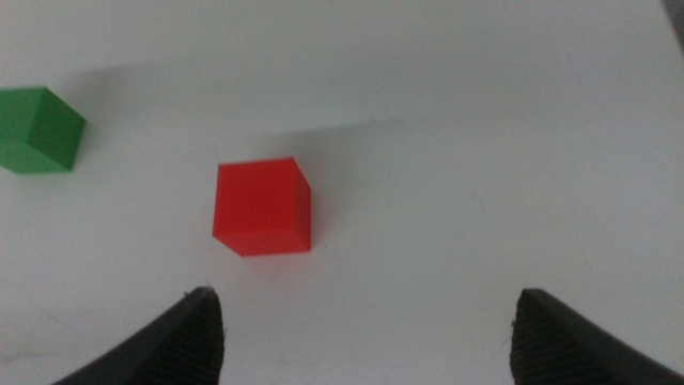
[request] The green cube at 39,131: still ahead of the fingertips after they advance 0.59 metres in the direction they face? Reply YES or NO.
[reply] NO
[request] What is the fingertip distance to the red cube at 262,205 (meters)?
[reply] 0.185 metres
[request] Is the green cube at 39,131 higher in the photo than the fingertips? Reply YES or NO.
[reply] YES
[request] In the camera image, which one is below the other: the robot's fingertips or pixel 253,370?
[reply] pixel 253,370
